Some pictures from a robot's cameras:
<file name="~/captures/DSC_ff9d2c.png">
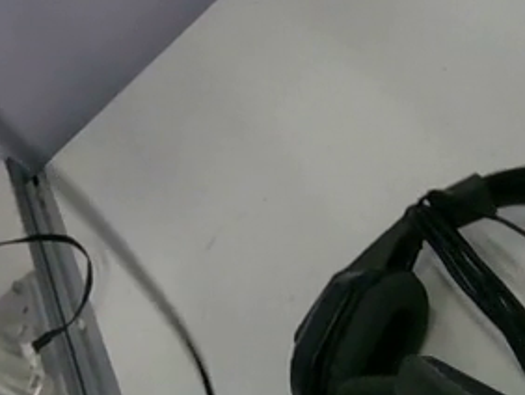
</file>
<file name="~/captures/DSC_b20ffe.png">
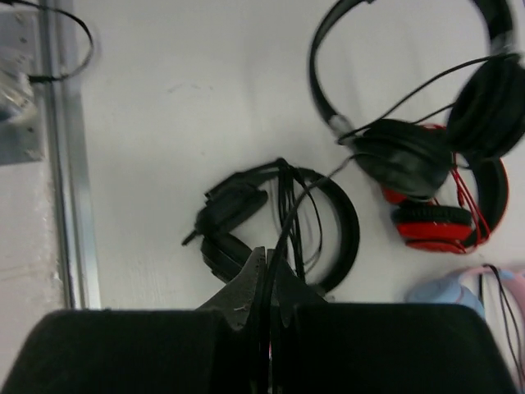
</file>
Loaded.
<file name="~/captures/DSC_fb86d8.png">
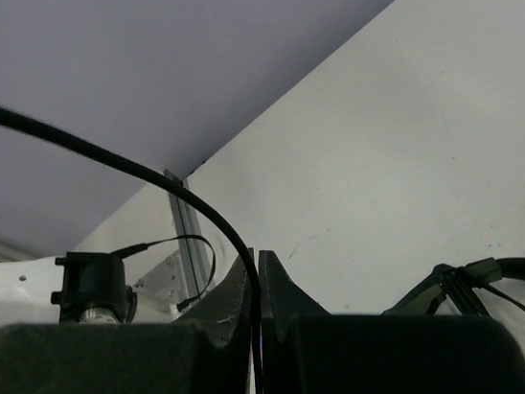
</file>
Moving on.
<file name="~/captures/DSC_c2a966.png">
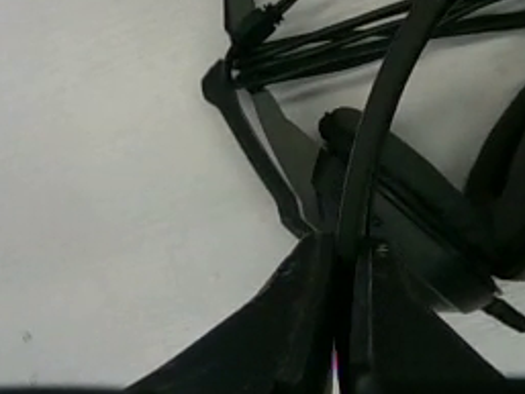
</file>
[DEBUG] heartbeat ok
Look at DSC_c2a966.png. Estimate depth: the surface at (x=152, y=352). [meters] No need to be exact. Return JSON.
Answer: {"result_m": 0.37}
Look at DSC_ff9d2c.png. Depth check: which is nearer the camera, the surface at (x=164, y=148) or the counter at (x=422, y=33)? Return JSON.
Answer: {"result": "counter at (x=422, y=33)"}
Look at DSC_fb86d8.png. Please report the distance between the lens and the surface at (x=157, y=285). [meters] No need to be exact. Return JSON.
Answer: {"result_m": 0.55}
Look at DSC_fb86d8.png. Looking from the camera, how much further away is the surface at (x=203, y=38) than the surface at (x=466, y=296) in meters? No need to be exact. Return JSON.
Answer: {"result_m": 0.26}
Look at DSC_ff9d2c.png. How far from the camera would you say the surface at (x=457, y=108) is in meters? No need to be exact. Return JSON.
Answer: {"result_m": 0.50}
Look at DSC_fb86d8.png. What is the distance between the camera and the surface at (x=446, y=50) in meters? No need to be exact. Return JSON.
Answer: {"result_m": 0.46}
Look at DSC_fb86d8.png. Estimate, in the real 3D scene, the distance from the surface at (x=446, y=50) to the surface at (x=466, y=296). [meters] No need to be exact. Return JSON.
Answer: {"result_m": 0.31}
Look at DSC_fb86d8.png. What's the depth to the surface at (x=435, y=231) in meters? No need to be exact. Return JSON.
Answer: {"result_m": 0.37}
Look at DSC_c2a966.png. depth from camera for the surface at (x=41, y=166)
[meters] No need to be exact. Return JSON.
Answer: {"result_m": 0.36}
